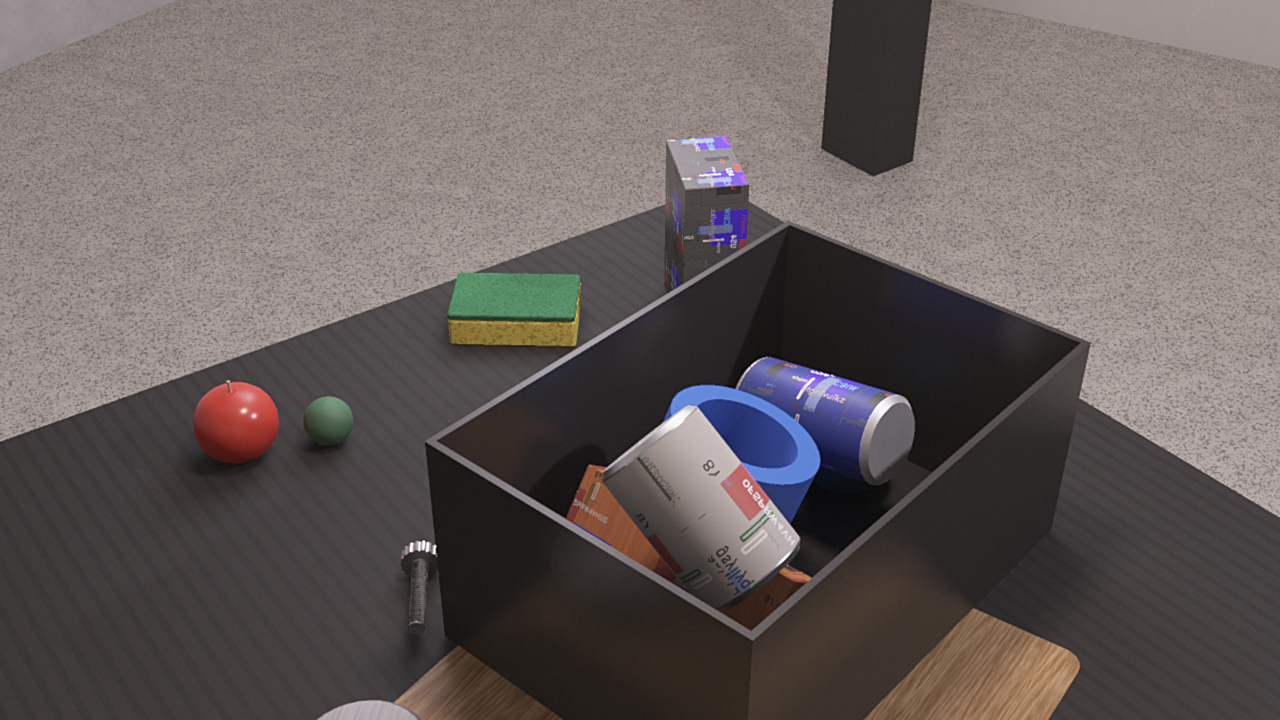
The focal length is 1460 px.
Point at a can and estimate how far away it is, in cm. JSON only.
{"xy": [702, 510], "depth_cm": 85.7}
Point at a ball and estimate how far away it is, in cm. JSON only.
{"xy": [328, 421], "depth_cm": 116.6}
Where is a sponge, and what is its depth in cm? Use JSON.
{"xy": [515, 309], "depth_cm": 130.1}
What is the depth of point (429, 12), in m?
4.325
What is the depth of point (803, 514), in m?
1.115
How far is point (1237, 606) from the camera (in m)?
1.039
